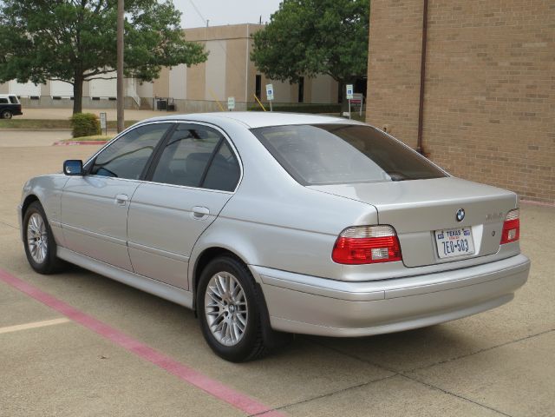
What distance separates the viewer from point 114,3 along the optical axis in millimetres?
39344

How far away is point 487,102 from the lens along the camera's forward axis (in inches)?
506

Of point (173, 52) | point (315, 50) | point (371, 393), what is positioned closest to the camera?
point (371, 393)

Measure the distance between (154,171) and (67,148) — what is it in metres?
19.3

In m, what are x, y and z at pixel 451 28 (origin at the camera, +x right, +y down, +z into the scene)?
(3.05, -3.16, 13.37)

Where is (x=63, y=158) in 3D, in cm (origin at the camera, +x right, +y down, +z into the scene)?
(-569, -133, 2030)

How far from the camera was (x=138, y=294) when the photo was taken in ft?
21.4

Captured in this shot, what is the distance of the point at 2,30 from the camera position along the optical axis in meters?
37.5

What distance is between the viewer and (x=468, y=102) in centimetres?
1318

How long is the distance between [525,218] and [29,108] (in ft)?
191

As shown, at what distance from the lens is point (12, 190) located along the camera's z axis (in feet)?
43.5

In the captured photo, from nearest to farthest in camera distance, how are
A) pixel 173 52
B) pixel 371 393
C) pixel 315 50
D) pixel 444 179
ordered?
pixel 371 393 < pixel 444 179 < pixel 173 52 < pixel 315 50

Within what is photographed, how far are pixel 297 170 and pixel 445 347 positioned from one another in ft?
5.29

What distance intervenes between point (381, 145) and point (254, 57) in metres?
47.9

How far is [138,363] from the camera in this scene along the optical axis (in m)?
4.80

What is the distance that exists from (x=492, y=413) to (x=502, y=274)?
39.9 inches

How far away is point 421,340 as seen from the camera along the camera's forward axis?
17.6 ft

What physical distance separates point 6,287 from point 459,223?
4.11 m

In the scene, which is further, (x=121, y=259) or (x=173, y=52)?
(x=173, y=52)

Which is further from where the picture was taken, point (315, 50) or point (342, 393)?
point (315, 50)

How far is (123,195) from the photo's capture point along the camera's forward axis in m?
5.83

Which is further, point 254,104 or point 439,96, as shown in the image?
point 254,104

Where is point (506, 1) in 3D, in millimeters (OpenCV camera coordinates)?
(3747, -3391, 12500)
